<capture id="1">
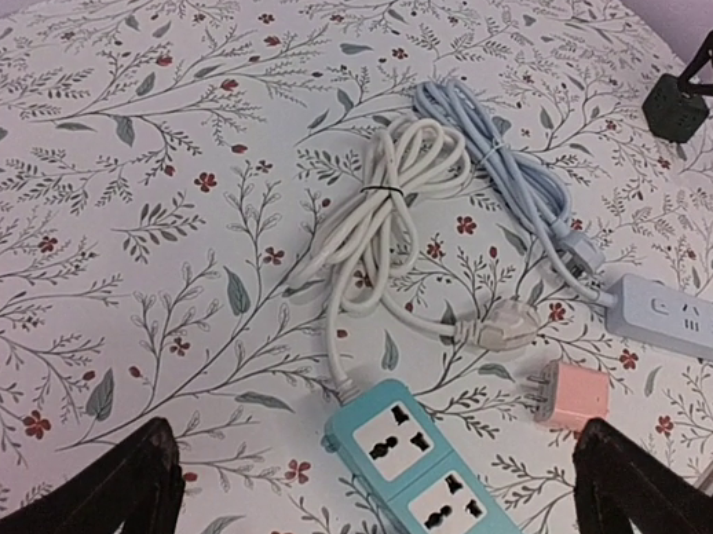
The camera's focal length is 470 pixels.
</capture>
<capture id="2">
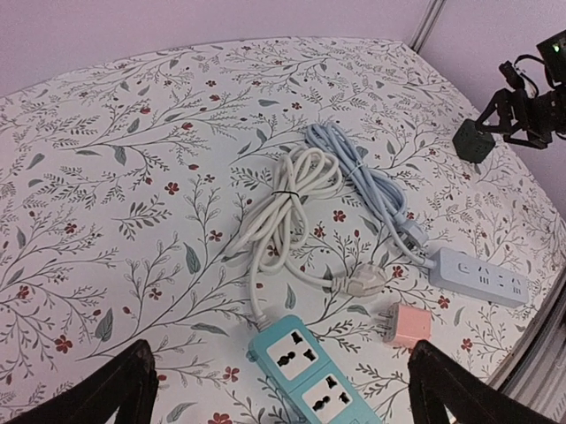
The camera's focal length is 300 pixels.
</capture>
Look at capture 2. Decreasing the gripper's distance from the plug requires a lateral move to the right.
